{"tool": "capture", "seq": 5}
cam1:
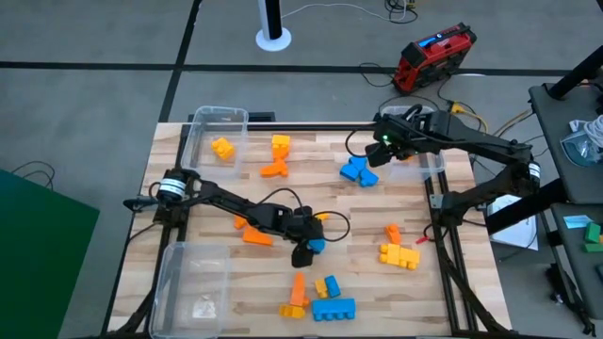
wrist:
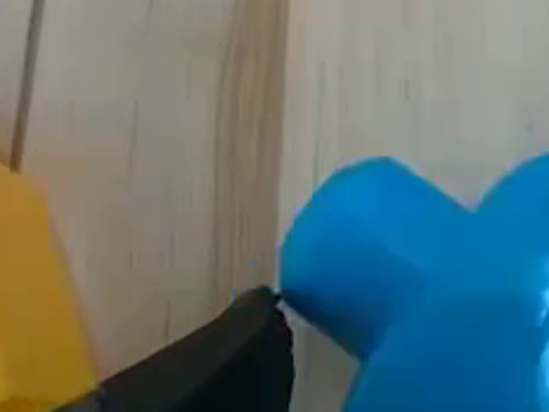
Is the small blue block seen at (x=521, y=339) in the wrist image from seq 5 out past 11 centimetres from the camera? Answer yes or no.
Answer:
no
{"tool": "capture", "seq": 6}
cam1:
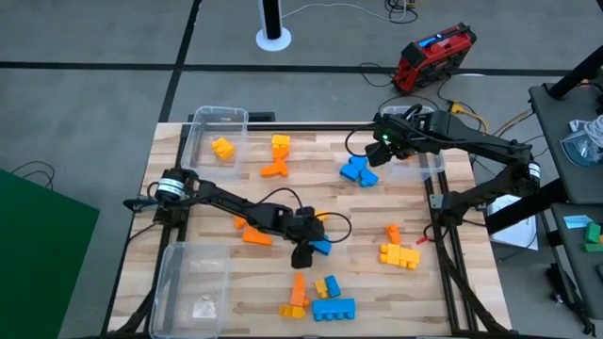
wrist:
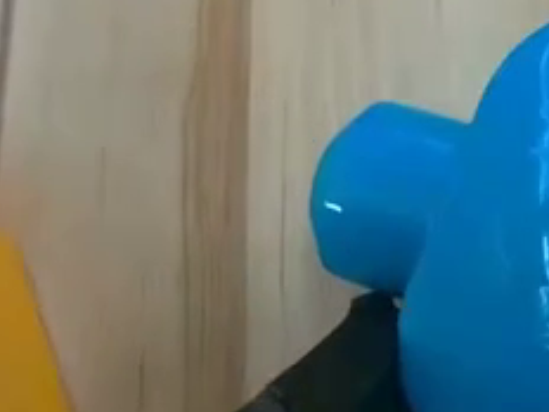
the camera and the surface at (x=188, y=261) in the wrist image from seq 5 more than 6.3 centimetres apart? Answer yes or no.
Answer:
yes
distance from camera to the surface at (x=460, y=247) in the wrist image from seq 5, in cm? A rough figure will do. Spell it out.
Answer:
nine centimetres
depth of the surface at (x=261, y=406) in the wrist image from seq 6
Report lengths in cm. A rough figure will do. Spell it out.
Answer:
seven centimetres
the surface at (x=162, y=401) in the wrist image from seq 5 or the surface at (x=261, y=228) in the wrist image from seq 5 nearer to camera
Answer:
the surface at (x=162, y=401) in the wrist image from seq 5
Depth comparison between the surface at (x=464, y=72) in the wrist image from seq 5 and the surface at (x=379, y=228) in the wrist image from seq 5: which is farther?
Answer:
the surface at (x=464, y=72) in the wrist image from seq 5
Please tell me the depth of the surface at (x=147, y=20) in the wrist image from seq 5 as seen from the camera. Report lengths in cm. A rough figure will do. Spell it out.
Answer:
fifteen centimetres
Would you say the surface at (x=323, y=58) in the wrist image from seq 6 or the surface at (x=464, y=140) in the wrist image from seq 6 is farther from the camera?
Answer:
the surface at (x=323, y=58) in the wrist image from seq 6
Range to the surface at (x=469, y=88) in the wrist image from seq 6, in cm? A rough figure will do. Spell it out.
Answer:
fourteen centimetres
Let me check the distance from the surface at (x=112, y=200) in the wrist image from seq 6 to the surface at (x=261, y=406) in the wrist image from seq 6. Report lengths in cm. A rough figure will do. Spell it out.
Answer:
eight centimetres
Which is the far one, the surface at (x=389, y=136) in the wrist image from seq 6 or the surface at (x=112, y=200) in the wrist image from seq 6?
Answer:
the surface at (x=112, y=200) in the wrist image from seq 6
